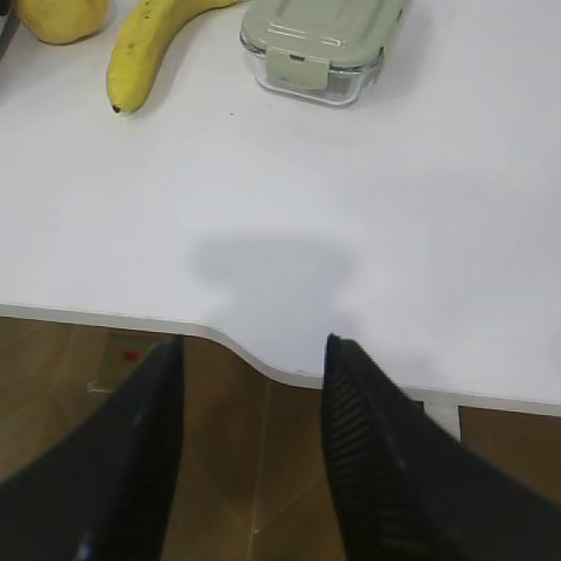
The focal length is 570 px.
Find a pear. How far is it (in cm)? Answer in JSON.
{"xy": [59, 22], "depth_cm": 45.7}
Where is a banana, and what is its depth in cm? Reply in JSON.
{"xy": [154, 22], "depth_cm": 44.0}
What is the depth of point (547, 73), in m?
0.46
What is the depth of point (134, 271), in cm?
35.9
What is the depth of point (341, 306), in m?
0.34
